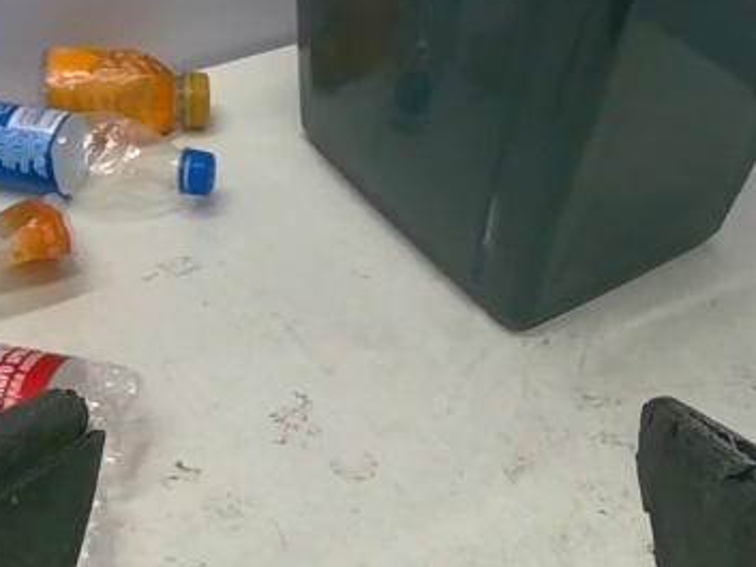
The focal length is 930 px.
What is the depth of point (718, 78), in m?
0.503
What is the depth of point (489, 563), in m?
0.468
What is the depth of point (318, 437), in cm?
51.4
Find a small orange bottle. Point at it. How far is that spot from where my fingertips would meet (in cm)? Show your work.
Where the fingertips would meet: at (361, 412), depth ≈ 14.9 cm
Small orange bottle: at (99, 80), depth ≈ 64.4 cm
Ahead = object depth − fingertip depth = 64.4 − 14.9 = 49.5 cm
Right of the fingertips ≈ -19.9 cm
Down from the fingertips ≈ -17.5 cm
Straight-line distance = √(ahead² + right² + down²) = √(49.5² + (-19.9)² + (-17.5)²) = 56.1 cm
